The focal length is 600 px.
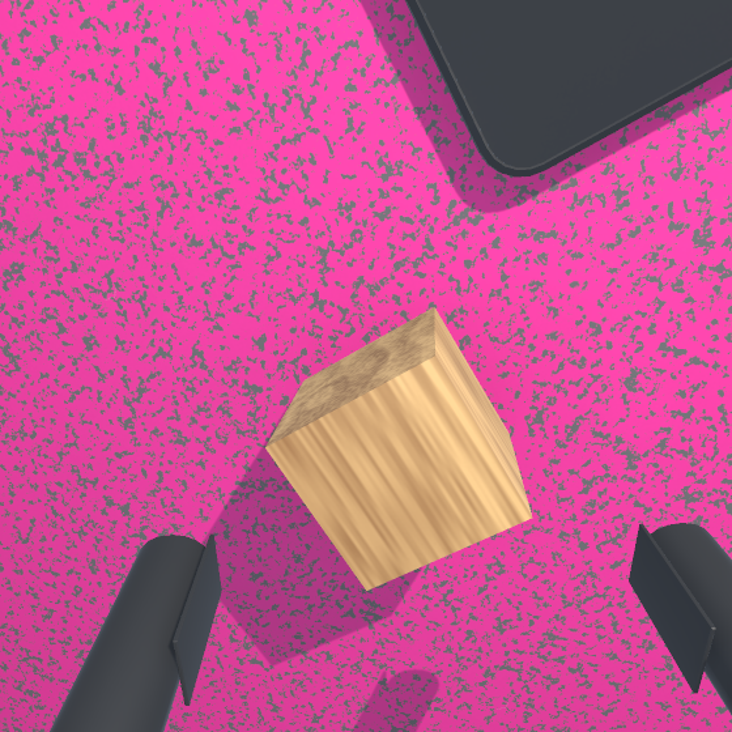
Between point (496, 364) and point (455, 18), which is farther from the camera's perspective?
point (496, 364)

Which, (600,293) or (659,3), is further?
(600,293)

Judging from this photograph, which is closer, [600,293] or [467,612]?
[600,293]

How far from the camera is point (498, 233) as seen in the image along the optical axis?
14.3cm

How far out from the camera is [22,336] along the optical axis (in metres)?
0.165

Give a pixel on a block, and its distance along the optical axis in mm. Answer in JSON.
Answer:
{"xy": [400, 454], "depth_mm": 121}

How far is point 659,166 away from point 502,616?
0.427 feet

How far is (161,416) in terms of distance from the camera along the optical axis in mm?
169

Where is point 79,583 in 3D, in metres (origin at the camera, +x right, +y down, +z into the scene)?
(-0.092, 0.070, 0.192)

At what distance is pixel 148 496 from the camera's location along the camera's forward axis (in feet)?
0.585

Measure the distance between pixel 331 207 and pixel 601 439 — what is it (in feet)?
0.302

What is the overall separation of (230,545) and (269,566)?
0.013 m

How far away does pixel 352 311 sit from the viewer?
0.503ft

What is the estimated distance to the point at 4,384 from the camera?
17.1 cm

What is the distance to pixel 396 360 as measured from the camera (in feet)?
0.413

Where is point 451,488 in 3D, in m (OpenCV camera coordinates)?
(0.017, 0.025, 0.122)

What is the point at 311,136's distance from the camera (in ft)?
0.461

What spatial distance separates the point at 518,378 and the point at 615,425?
0.028 meters
